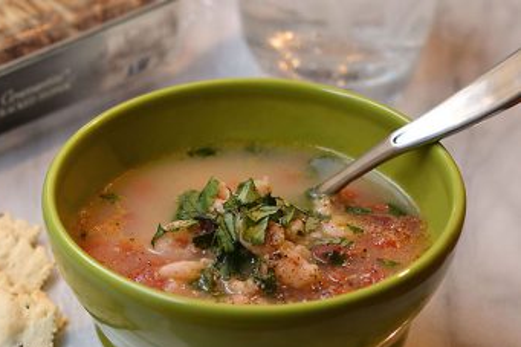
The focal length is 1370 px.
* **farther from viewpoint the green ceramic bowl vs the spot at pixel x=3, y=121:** The spot at pixel x=3, y=121.
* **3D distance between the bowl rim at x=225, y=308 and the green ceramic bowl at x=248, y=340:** 1.2 cm.
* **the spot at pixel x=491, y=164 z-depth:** 56.7 cm.
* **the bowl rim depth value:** 38.3 cm.
